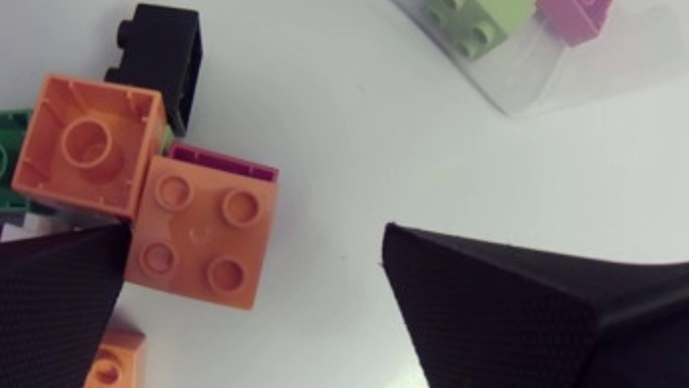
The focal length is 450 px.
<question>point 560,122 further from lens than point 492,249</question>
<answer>yes</answer>
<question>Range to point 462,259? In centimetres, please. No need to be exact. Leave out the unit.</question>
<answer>8</answer>
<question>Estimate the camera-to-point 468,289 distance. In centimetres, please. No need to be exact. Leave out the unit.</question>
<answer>8</answer>
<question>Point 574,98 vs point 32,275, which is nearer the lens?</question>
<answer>point 32,275</answer>
